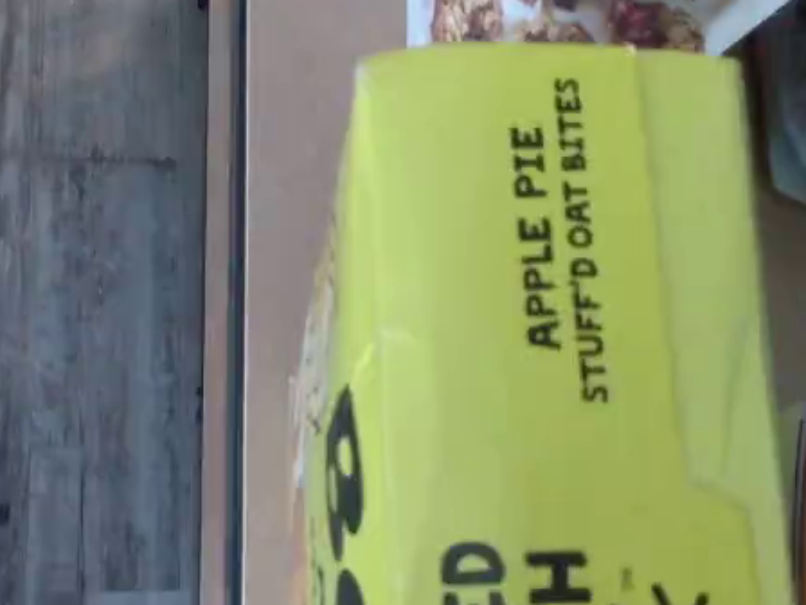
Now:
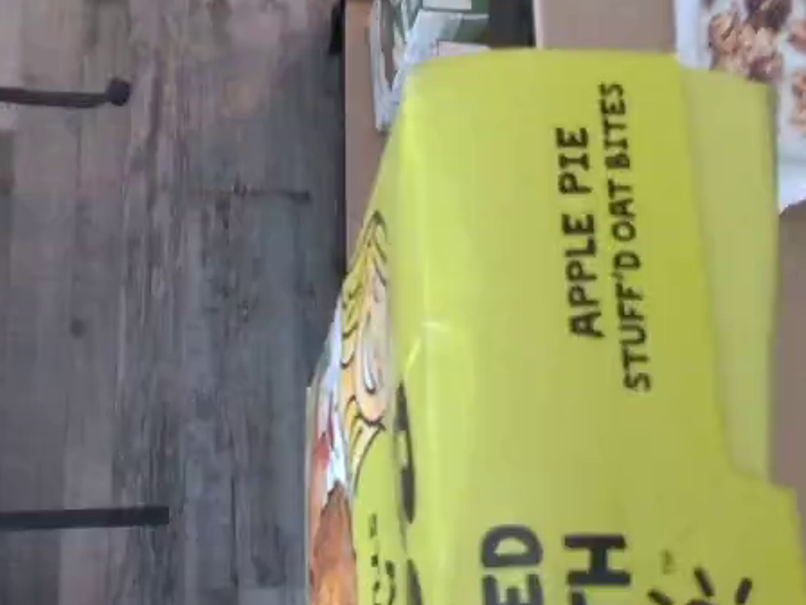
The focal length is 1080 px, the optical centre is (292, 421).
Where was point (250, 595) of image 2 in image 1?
[98, 599]
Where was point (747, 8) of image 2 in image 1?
out of view
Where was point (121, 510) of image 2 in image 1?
out of view
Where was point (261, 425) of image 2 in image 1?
[115, 415]
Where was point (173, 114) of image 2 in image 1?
[25, 71]
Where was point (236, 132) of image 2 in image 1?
[95, 92]
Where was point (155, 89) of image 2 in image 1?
[6, 43]
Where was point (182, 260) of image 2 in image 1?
[31, 232]
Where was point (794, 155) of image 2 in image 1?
hidden
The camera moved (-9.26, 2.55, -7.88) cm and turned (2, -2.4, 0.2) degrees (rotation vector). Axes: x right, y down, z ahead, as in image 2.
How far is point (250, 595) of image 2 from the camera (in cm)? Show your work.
Same point in image 1: (98, 599)
Lens distortion: small
Without the rotation = (98, 599) rotated by (-2, 2.4, -0.2) degrees = (144, 637)
Parallax in x = 144 - 250 = -106 px
Pixels from centre = 144 - 292 = -148 px
Depth = (focal length * move right - pixels from centre * move ahead) / parallax = (1080 * (-9.26) - (-148) * (-7.88)) / (-106) = (-10000.8 - 1166.24) / (-106) = -11167.04 / (-106) = 105.3 cm
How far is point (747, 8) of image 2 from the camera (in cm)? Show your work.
Same point in image 1: out of view, so can't triangulate
Depth by eye: about 33.8 cm
